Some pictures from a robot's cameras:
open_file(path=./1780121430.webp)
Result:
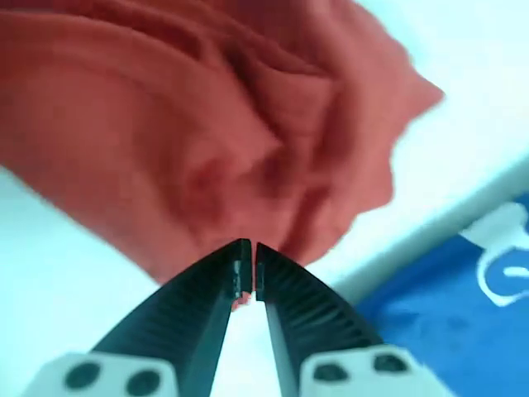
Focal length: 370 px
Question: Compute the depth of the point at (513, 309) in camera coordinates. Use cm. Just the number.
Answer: 14.6

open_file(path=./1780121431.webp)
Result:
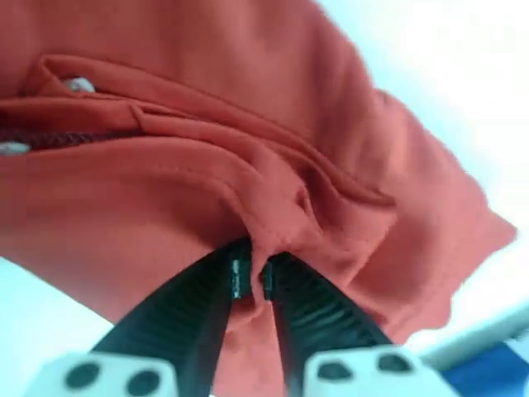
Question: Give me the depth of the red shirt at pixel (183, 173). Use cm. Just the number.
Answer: 11.4

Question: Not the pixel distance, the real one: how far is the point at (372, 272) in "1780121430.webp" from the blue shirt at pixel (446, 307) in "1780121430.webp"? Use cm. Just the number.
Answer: 3.2

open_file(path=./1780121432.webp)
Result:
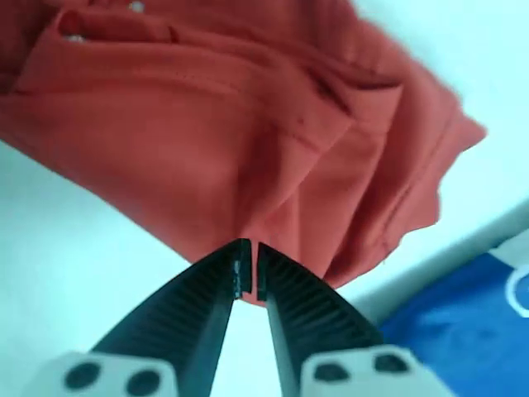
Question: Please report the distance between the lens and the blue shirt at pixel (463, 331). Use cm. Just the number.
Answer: 16.2

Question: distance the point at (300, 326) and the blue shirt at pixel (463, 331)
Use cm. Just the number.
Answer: 10.7

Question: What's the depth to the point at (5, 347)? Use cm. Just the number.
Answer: 20.7

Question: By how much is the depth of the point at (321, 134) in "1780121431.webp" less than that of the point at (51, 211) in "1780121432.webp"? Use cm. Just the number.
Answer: 5.6

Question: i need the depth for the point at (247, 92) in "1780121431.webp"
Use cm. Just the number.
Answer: 10.7

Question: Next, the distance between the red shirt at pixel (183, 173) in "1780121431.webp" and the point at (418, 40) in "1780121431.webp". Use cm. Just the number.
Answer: 7.7

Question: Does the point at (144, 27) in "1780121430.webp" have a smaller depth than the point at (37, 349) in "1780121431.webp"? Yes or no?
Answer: yes

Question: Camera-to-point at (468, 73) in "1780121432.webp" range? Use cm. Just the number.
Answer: 13.7

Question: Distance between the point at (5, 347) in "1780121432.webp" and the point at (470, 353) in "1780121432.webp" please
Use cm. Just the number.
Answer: 24.0

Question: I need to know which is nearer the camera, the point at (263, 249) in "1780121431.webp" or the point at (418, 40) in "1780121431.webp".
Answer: point at (418, 40) in "1780121431.webp"

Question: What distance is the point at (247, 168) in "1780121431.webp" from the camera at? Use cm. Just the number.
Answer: 11.4

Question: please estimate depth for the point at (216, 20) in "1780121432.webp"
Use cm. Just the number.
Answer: 12.7

